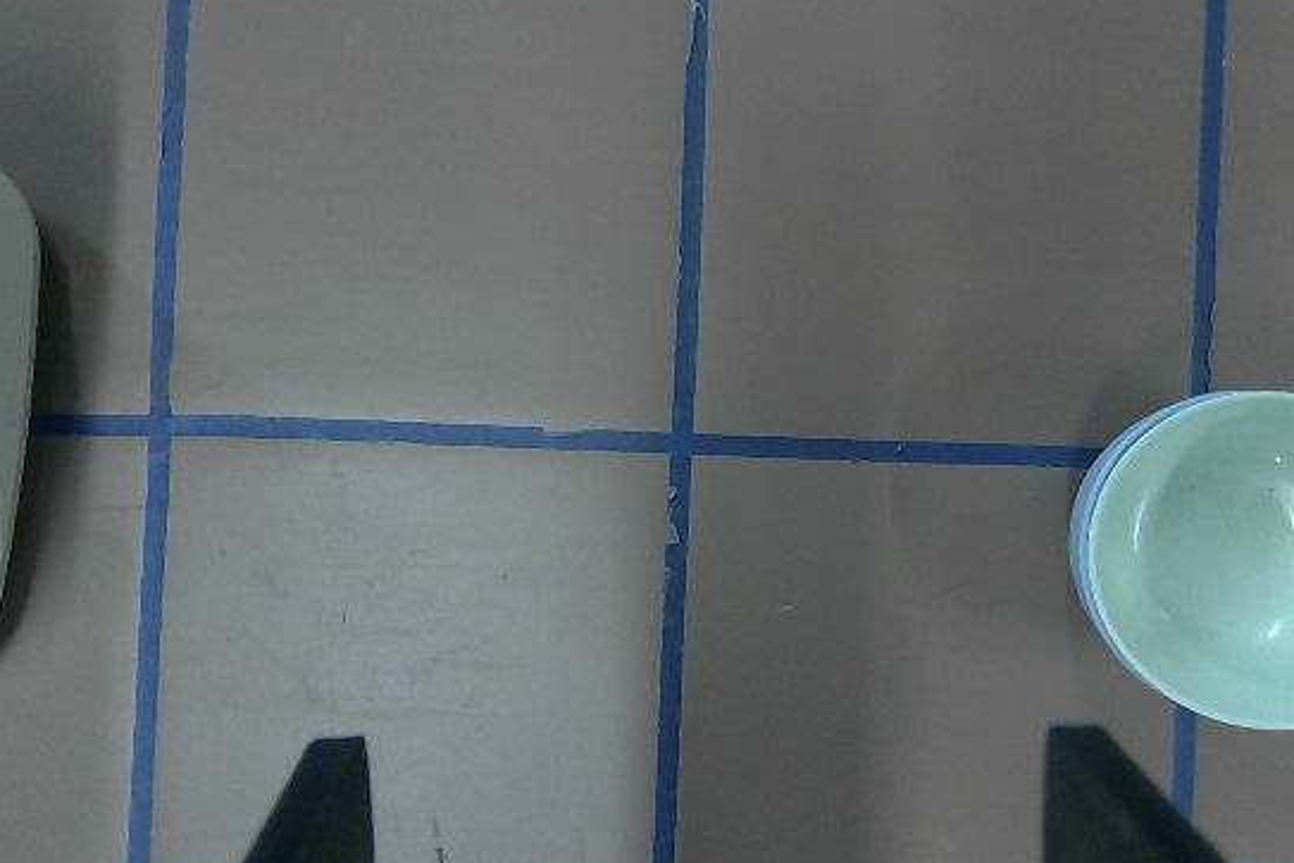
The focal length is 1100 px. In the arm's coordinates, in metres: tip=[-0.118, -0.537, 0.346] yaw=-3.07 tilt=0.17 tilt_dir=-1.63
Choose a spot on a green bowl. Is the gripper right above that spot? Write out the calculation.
Green bowl: at (1223, 511)
Going straight down, the gripper lands at: (632, 528)
Gap right in the image ≈ 0.270 m
Gap up in the image ≈ 0.004 m
Image right, in the arm's axes = (cos(yaw), sin(yaw)) = (cos(-3.07), sin(-3.07)) = (-0.997, -0.072)
Image up, in the arm's axes = (-sin(yaw), cos(yaw)) = (0.072, -0.997)
Move = gap right × image right + gap up × image up = 0.270 × (-0.997, -0.072) + 0.004 × (0.072, -0.997) = (-0.269, -0.023) m
Target = tip + move = (-0.118, -0.537) + (-0.269, -0.023) = (-0.387, -0.560) m
Distance to move = √((-0.269)² + (-0.023)²) = 0.270 m
Lined up (within 0.02 m)? 0.270 ≥ 0.02, so no
